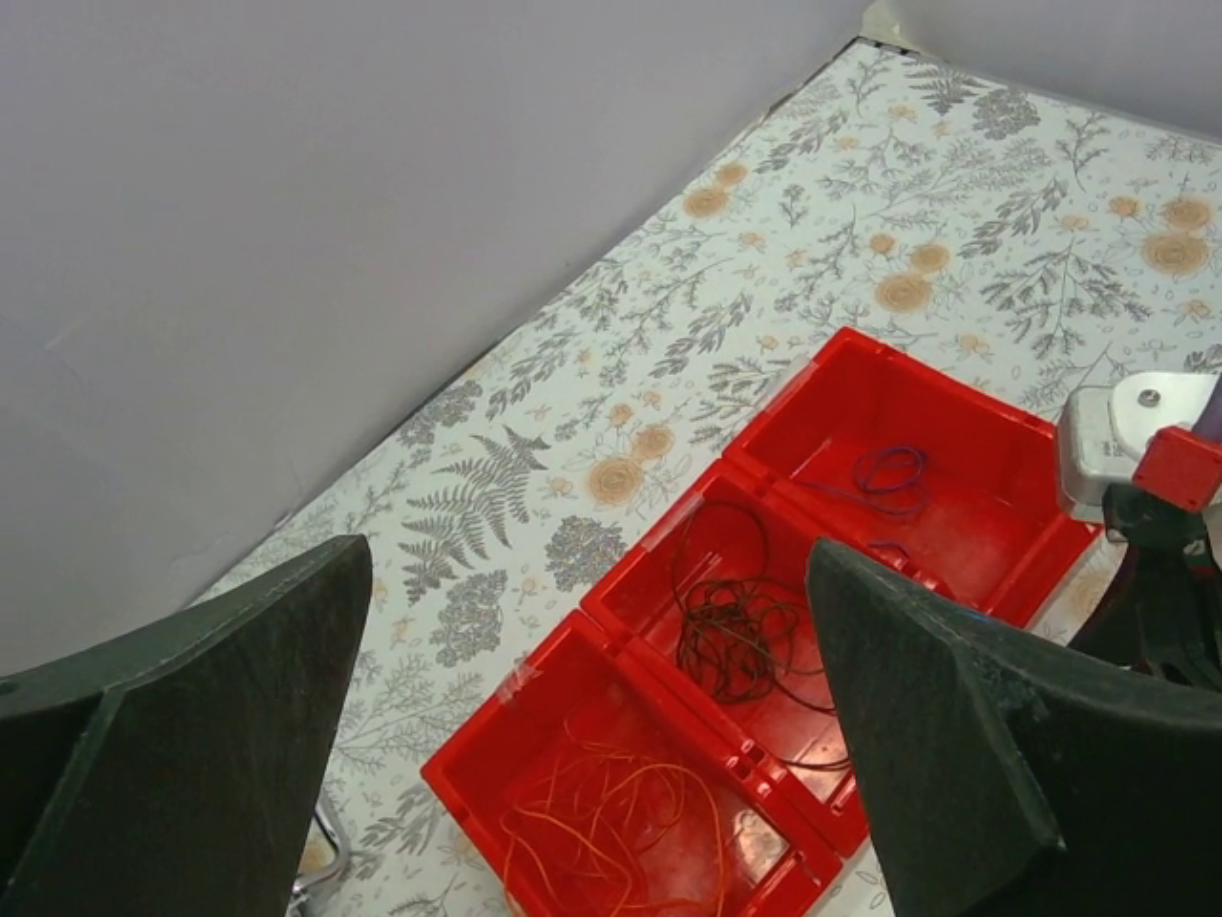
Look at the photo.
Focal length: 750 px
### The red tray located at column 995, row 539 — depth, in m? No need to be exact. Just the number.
0.45

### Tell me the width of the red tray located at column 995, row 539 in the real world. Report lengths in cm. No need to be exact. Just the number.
11

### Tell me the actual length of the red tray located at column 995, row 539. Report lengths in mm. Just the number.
184

